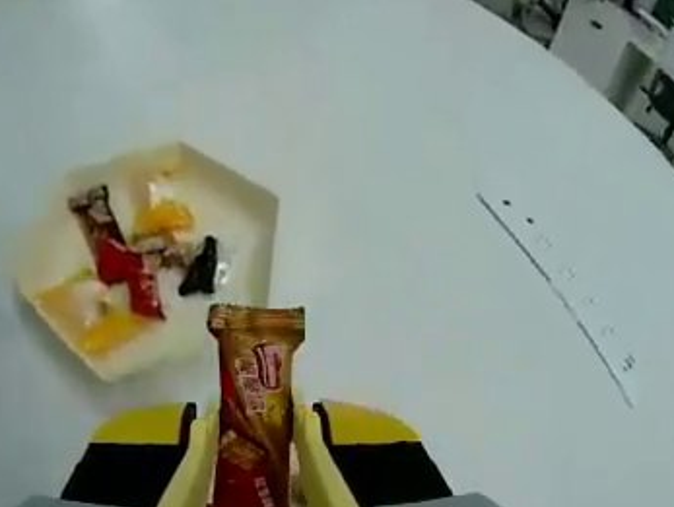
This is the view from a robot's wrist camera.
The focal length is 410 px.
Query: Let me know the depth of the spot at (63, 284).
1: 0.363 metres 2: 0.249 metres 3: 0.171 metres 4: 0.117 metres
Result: 2
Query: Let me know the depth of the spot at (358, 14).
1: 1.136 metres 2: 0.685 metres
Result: 2
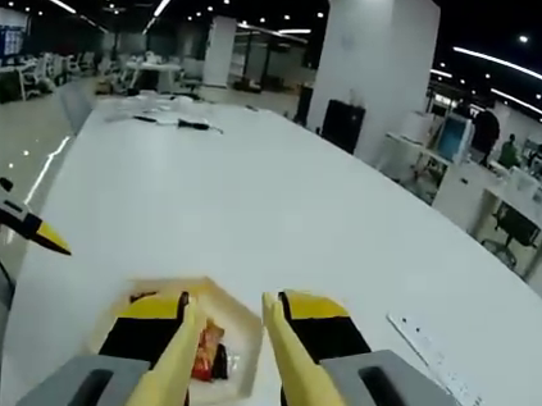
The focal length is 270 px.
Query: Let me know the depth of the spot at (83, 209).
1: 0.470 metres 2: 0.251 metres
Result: 1
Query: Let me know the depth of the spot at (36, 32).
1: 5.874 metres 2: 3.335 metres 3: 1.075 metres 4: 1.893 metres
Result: 2
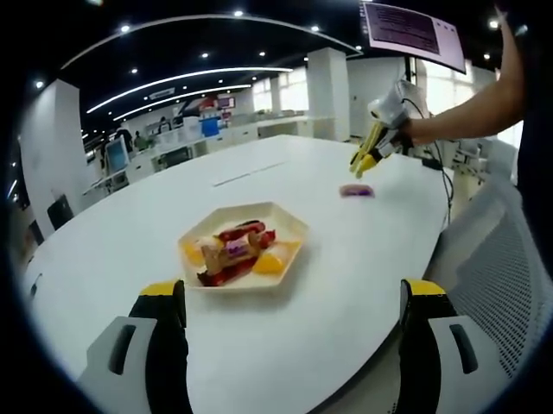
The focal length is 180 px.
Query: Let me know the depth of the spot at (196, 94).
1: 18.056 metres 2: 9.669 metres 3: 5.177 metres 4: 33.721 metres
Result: 3
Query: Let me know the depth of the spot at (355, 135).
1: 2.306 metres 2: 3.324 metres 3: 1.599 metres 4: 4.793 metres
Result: 4
